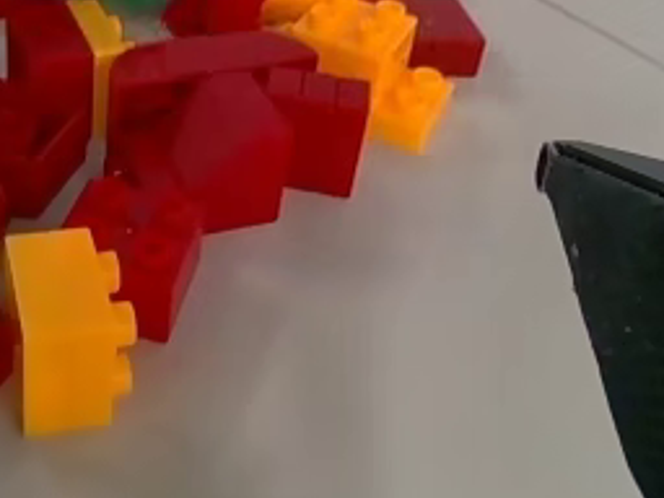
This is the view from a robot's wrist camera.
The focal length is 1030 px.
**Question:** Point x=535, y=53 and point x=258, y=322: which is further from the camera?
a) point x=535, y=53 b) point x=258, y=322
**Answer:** a)

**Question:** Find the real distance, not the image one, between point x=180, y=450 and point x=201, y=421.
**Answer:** 0.9 cm.

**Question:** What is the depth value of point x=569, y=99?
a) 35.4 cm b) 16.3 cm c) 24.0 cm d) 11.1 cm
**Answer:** a)

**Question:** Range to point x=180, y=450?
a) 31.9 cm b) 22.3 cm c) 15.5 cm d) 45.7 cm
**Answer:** b)

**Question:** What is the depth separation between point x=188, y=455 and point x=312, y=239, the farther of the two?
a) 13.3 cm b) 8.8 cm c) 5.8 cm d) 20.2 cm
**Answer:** c)

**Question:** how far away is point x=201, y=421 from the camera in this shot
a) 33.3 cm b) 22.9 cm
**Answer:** b)

